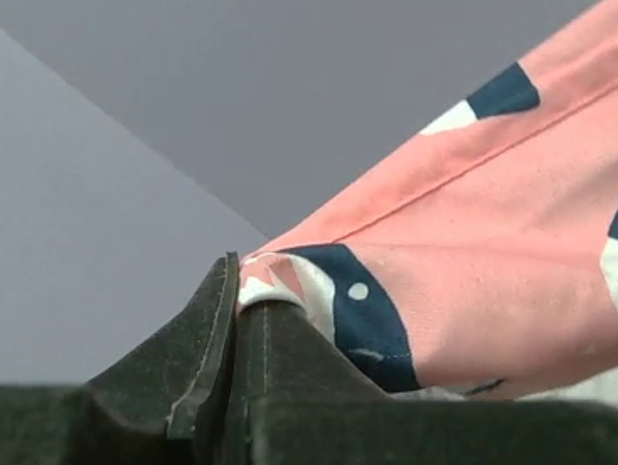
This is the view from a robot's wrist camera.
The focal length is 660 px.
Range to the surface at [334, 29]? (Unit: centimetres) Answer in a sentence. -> Looking through the camera, the surface at [334, 29] is about 64.7 centimetres away.
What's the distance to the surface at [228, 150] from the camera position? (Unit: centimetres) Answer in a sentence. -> The camera is separated from the surface at [228, 150] by 74.4 centimetres.
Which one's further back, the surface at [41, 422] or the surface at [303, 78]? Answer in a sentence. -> Of the surface at [41, 422] and the surface at [303, 78], the one sitting further away is the surface at [303, 78].
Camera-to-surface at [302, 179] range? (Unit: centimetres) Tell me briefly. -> The scene depth at the surface at [302, 179] is 77.4 centimetres.
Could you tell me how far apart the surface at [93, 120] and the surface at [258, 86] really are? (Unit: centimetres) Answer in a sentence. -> The surface at [93, 120] and the surface at [258, 86] are 17.7 centimetres apart.
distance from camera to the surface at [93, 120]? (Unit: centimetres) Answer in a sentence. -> From where the picture was taken, the surface at [93, 120] is about 67.7 centimetres away.
